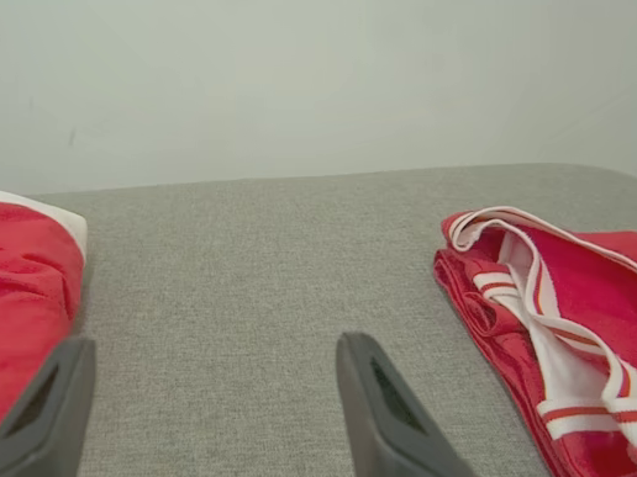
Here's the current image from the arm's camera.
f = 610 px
Given 20 cm, is the spot at pixel (370, 224) nearer the camera than that?
=> no
If you measured from the camera, would the spot at pixel (428, 203) or the spot at pixel (109, 137) be closer?
=> the spot at pixel (428, 203)
Is the spot at pixel (479, 117) nearer to the camera than the spot at pixel (222, 355), or the other way round?
=> the spot at pixel (222, 355)
